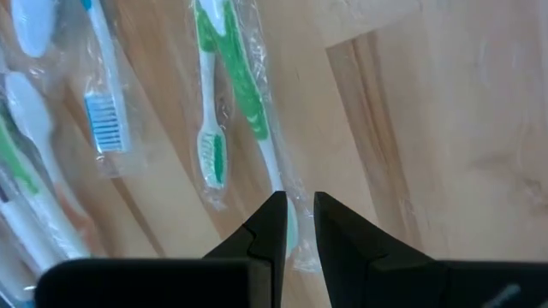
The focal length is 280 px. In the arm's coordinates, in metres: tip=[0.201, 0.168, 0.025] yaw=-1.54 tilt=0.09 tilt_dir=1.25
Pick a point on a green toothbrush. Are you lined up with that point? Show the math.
Green toothbrush: at (249, 100)
Where the gripper would land: (299, 166)
Offset right in the image ≈ -0.024 m
Offset up in the image ≈ 0.035 m
Image right, in the arm's axes = (cos(yaw), sin(yaw)) = (cos(-1.54), sin(-1.54)) = (0.031, -1.000)
Image up, in the arm's axes = (-sin(yaw), cos(yaw)) = (1.000, 0.031)
Move = offset right × image right + offset up × image up = -0.024 × (0.031, -1.000) + 0.035 × (1.000, 0.031) = (0.034, 0.025) m
Goal = tip + move = (0.201, 0.168) + (0.034, 0.025) = (0.235, 0.193) m
Length of the move = √(0.034² + 0.025²) = 0.042 m
Lined up (within 0.02 m)? 0.042 ≥ 0.02, so no
